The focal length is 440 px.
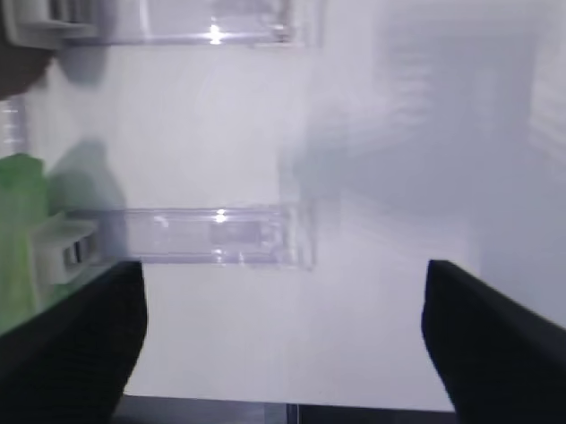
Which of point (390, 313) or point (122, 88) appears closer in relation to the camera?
point (122, 88)

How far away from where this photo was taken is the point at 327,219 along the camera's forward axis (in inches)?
9.78

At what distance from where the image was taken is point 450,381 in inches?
4.21

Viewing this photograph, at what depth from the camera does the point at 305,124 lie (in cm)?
23.4

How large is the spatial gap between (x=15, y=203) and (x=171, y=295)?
0.336 ft

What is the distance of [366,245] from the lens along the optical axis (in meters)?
0.251

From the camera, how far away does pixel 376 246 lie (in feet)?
0.821

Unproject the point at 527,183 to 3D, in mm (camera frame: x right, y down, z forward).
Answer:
(129, -15, 231)

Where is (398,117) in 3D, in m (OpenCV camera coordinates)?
(0.060, -0.050, 0.228)

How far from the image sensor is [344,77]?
8.86 inches

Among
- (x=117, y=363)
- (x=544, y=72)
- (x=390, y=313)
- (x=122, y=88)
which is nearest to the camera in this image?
(x=117, y=363)

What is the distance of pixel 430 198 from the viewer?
0.784 ft

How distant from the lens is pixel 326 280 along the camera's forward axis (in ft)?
0.851

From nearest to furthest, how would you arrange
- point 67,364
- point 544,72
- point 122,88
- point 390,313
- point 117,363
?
point 67,364, point 117,363, point 544,72, point 122,88, point 390,313

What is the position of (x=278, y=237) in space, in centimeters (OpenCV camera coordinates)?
(-0.3, 1.5, 25.5)

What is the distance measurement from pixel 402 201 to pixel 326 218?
43 millimetres

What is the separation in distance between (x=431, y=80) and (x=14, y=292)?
8.91 inches

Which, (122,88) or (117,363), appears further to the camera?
(122,88)

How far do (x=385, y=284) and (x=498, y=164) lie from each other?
0.295 ft

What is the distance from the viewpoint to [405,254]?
25.0 cm

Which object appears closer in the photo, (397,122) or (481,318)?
(481,318)

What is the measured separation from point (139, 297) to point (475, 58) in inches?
7.60

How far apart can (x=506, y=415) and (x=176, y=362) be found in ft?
0.782
